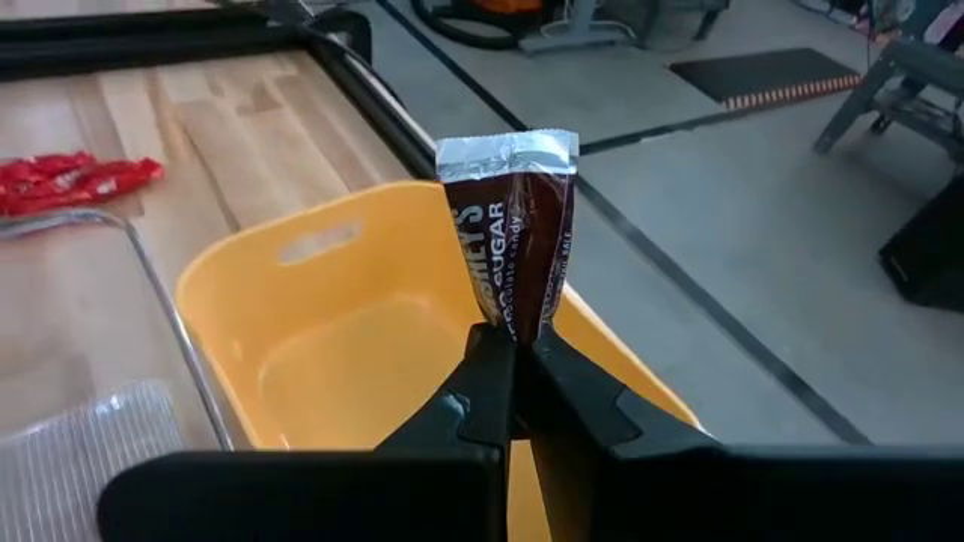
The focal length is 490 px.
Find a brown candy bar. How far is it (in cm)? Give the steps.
Location: (517, 240)
Endpoints: (506, 134), (506, 327)
Apparent size = 327 - 134 = 193 px
Real size ≈ 3.8 cm
Depth = focal length × real size / apparent size = 490 × 3.8 / 193 = 9.6 cm
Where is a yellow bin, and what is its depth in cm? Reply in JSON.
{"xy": [354, 325], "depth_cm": 28.3}
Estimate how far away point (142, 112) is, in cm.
39.5
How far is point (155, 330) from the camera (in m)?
0.266
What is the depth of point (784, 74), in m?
3.008
